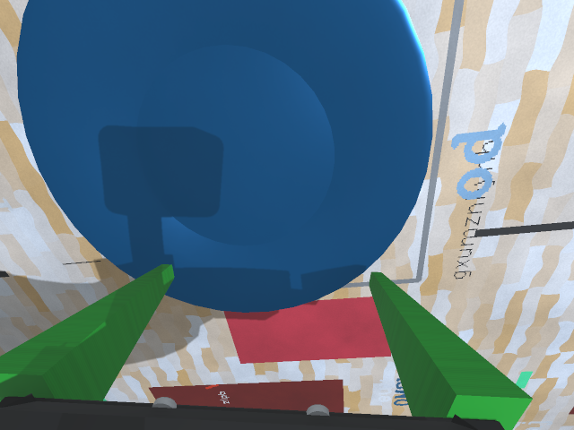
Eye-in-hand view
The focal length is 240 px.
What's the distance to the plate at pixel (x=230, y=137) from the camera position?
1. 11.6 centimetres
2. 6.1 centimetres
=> 1
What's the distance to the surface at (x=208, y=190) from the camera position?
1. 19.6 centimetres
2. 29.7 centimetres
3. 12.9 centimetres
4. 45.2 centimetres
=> 3
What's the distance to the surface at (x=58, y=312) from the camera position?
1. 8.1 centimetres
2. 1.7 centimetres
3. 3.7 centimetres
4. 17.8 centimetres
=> 4
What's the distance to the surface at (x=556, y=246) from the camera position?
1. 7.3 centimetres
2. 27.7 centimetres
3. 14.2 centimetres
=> 3
